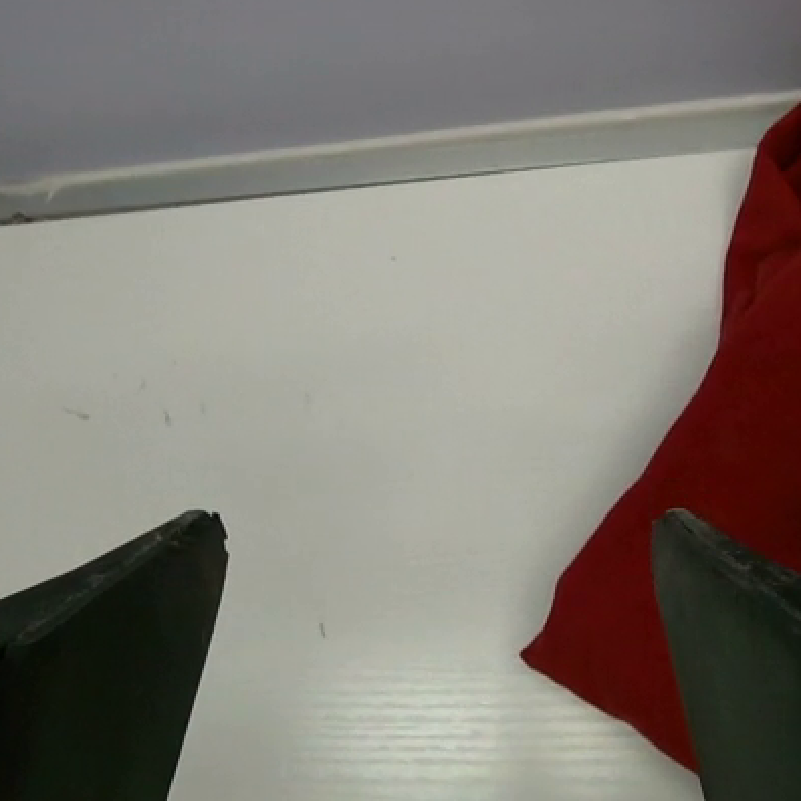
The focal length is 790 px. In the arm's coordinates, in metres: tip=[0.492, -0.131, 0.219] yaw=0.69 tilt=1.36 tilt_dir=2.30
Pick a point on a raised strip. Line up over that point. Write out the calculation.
Raised strip: at (418, 148)
Spot straight below the gripper: (538, 692)
Offset right in the image ≈ -0.054 m
Offset up in the image ≈ 0.302 m
Image right, in the arm's axes = (cos(yaw), sin(yaw)) = (cos(0.69), sin(0.69)) = (0.771, 0.637)
Image up, in the arm's axes = (-sin(yaw), cos(yaw)) = (-0.637, 0.771)
Move = offset right · image right + offset up · image up = -0.054 · (0.771, 0.637) + 0.302 · (-0.637, 0.771) = (-0.234, 0.198) m
Target = tip + move = (0.492, -0.131) + (-0.234, 0.198) = (0.258, 0.067) m
Length of the move = √((-0.234)² + 0.198²) = 0.307 m
Lined up already (within 0.02 m)? 0.307 ≥ 0.02, so no
